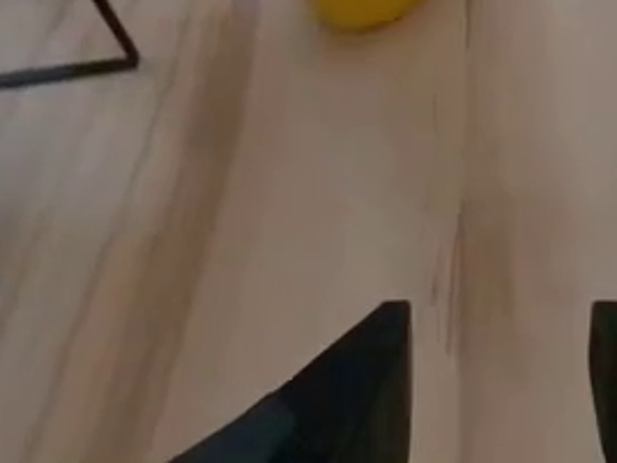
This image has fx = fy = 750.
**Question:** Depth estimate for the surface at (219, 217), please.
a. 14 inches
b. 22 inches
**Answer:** a. 14 inches

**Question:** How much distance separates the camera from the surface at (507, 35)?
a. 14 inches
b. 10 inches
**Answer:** a. 14 inches

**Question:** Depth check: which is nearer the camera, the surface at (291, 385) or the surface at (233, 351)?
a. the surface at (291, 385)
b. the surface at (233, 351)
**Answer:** a. the surface at (291, 385)

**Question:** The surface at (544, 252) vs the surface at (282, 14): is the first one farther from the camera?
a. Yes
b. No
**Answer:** b. No

